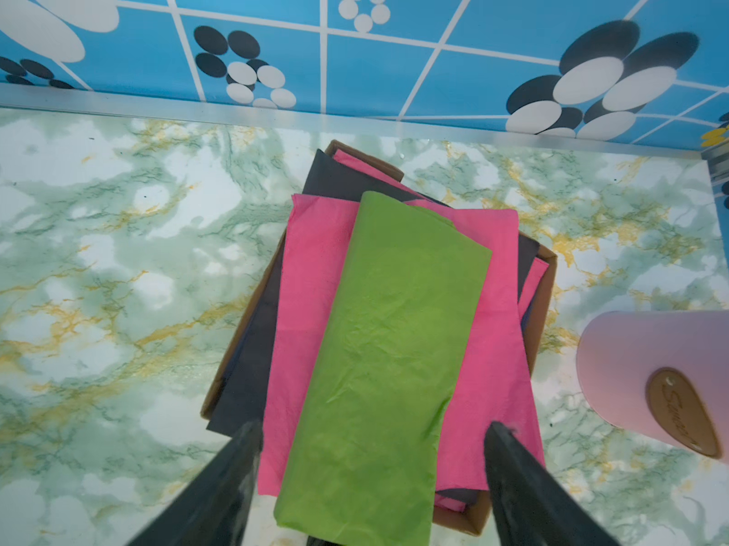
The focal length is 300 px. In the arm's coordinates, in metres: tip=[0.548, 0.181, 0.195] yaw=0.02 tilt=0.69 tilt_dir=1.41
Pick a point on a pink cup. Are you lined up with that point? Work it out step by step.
Pink cup: pixel (722, 349)
Spot straight below the gripper: (343, 381)
Error right in the image ≈ 0.238 m
Error up in the image ≈ 0.019 m
Image right, in the arm's axes = (cos(yaw), sin(yaw)) = (cos(0.02), sin(0.02)) = (1.000, 0.020)
Image up, in the arm's axes = (-sin(yaw), cos(yaw)) = (-0.020, 1.000)
Move = error right × image right + error up × image up = 0.238 × (1.000, 0.020) + 0.019 × (-0.020, 1.000) = (0.238, 0.024) m
New position = tip + move = (0.548, 0.181) + (0.238, 0.024) = (0.786, 0.205) m
Distance to move = √(0.238² + 0.024²) = 0.239 m
Lined up (within 0.02 m)? 0.239 ≥ 0.02, so no
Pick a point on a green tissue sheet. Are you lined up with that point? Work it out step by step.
Green tissue sheet: pixel (357, 492)
Spot straight below the gripper: (343, 381)
Error right in the image ≈ 0.010 m
Error up in the image ≈ -0.062 m
Image right, in the arm's axes = (cos(yaw), sin(yaw)) = (cos(0.02), sin(0.02)) = (1.000, 0.020)
Image up, in the arm's axes = (-sin(yaw), cos(yaw)) = (-0.020, 1.000)
Move = error right × image right + error up × image up = 0.010 × (1.000, 0.020) + (-0.062) × (-0.020, 1.000) = (0.011, -0.062) m
New position = tip + move = (0.548, 0.181) + (0.011, -0.062) = (0.559, 0.119) m
Distance to move = √(0.011² + (-0.062)²) = 0.063 m
Lined up (within 0.02 m)? 0.063 ≥ 0.02, so no
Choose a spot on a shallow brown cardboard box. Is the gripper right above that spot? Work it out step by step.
Shallow brown cardboard box: pixel (467, 522)
Spot straight below the gripper: (343, 381)
Error right in the image ≈ 0.089 m
Error up in the image ≈ -0.093 m
Image right, in the arm's axes = (cos(yaw), sin(yaw)) = (cos(0.02), sin(0.02)) = (1.000, 0.020)
Image up, in the arm's axes = (-sin(yaw), cos(yaw)) = (-0.020, 1.000)
Move = error right × image right + error up × image up = 0.089 × (1.000, 0.020) + (-0.093) × (-0.020, 1.000) = (0.091, -0.091) m
New position = tip + move = (0.548, 0.181) + (0.091, -0.091) = (0.639, 0.090) m
Distance to move = √(0.091² + (-0.091)²) = 0.129 m
Lined up (within 0.02 m)? 0.129 ≥ 0.02, so no
